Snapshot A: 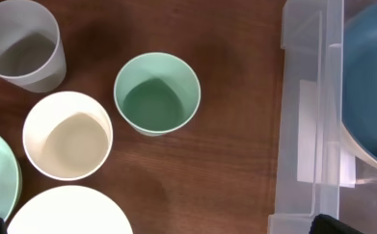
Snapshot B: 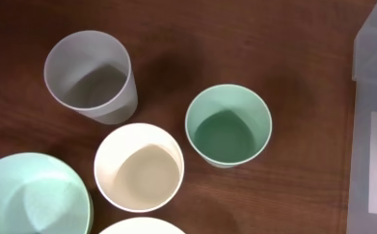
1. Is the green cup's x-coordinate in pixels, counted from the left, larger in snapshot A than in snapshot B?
no
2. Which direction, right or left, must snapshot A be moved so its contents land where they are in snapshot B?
right
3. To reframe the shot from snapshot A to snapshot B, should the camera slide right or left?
left
